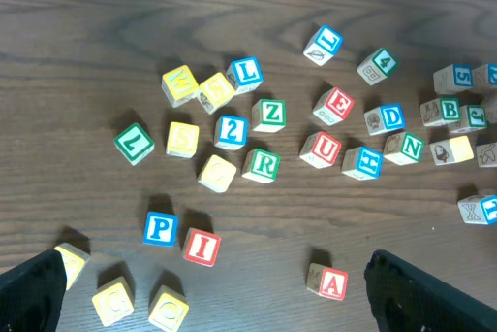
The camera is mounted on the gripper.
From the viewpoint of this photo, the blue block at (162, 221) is 0.311 meters away.
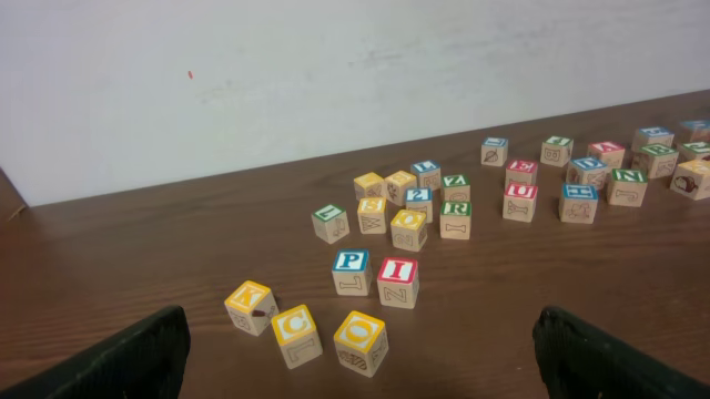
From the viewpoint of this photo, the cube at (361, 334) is 0.262 meters away.
